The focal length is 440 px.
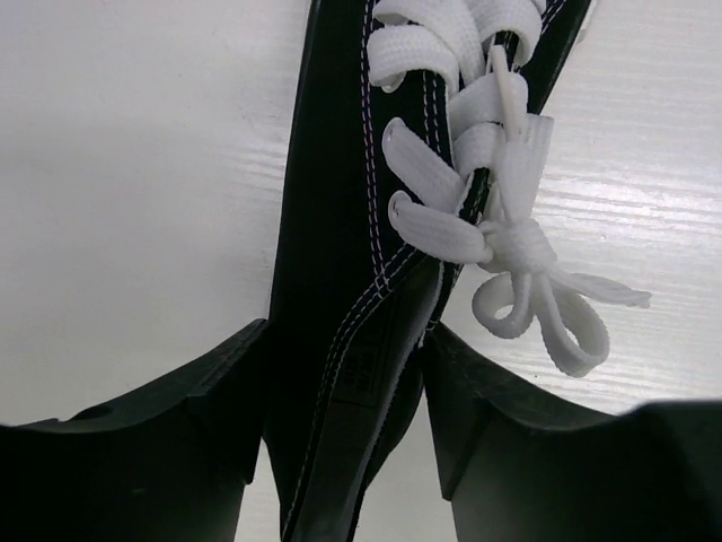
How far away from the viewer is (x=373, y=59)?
0.335 ft

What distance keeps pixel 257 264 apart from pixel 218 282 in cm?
1.8

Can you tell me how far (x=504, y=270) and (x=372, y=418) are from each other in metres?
0.06

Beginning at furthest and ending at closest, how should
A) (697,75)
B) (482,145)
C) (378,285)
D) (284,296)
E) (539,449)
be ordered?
(697,75) → (284,296) → (378,285) → (482,145) → (539,449)

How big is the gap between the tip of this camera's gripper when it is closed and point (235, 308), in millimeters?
57

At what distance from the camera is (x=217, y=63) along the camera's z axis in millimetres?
165

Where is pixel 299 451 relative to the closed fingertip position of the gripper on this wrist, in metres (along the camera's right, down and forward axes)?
(-0.014, 0.037, -0.014)

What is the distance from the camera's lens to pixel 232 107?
0.549 ft

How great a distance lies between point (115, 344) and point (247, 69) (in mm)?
124

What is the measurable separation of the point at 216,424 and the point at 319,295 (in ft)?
0.16

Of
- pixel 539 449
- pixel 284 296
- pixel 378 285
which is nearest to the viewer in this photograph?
pixel 539 449

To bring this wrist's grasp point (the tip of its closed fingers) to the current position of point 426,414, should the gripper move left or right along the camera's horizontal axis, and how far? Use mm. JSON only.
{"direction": "right", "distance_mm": 33}

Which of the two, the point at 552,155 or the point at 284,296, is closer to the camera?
the point at 284,296

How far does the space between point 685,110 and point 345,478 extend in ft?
0.59

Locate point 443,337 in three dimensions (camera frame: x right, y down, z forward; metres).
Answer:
(0.022, 0.016, 0.120)

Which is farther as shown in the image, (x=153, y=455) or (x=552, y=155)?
(x=552, y=155)

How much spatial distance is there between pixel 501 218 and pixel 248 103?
0.12m

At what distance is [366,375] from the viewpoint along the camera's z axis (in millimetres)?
126

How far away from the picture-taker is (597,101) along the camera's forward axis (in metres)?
0.17

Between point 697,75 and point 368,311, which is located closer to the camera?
point 368,311

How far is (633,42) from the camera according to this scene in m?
0.16

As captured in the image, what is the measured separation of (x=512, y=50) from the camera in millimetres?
103

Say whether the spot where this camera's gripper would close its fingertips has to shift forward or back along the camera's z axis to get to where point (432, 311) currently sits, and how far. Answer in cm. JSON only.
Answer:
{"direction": "back", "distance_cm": 3.4}

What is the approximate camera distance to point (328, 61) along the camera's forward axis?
123 mm

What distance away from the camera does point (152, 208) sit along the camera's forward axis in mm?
174

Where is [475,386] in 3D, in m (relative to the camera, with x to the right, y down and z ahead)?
(0.022, 0.021, 0.086)

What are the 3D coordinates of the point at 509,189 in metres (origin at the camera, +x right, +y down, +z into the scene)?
(0.029, -0.018, 0.088)
